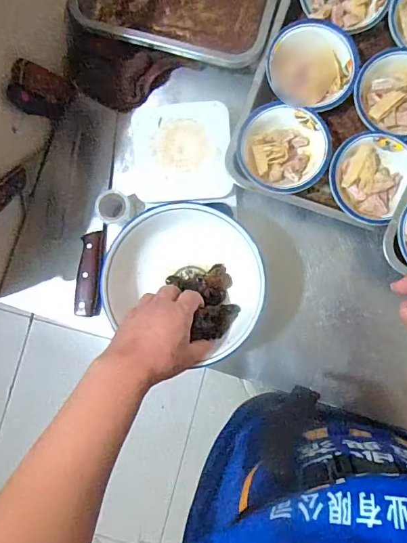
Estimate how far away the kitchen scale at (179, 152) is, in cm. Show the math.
Edges: (185, 102), (185, 201)
Physical span: about 14.3 cm
Apparent span = 201 - 102 = 99 px
Focal length: about 410 px
Distance = focal length * physical span / apparent span = 410 * 14.3 / 99 = 59.2 cm
